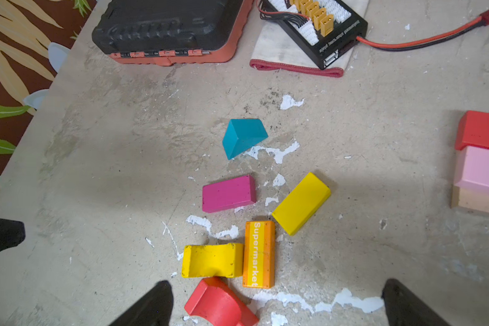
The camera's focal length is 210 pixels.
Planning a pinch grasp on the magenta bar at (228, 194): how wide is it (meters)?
Something like 0.031m.
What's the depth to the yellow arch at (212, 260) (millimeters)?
Roughly 221mm from the viewpoint.
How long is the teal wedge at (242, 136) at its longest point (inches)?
Probably 2.2in.
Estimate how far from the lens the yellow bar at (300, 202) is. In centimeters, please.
21.0cm, roughly.
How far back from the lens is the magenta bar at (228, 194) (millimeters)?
Its depth is about 236mm.
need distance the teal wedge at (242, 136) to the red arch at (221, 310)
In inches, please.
approx 6.6in
